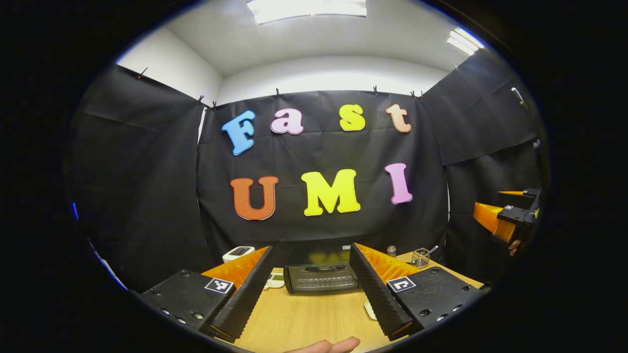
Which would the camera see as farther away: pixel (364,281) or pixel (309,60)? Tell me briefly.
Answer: Looks like pixel (309,60).
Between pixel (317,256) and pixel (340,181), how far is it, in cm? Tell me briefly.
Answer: Approximately 51.6 centimetres.
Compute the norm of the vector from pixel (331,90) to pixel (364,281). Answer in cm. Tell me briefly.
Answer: Best guess: 125.7 centimetres.
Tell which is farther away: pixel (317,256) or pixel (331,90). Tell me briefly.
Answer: Pixel (331,90) is deeper.
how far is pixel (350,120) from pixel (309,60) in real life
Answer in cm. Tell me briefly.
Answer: It comes to 143.1 centimetres.
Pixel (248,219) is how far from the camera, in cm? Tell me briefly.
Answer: 85.3 centimetres from the camera.
